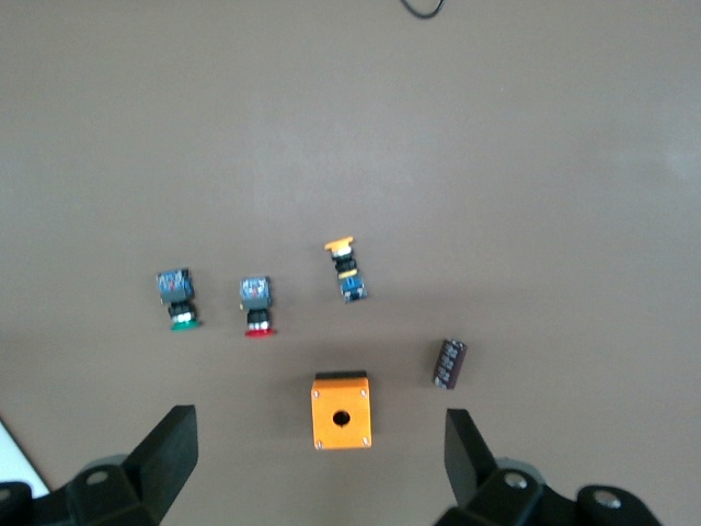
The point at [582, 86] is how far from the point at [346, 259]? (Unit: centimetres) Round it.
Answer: About 38 centimetres.
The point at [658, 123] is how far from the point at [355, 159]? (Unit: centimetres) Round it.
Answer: About 40 centimetres.
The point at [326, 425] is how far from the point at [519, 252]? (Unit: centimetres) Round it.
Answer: About 34 centimetres.
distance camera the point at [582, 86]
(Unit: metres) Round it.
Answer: About 0.54 metres.
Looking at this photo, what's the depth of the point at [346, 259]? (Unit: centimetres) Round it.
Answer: About 54 centimetres.
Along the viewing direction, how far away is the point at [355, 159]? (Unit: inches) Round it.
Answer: About 22 inches.
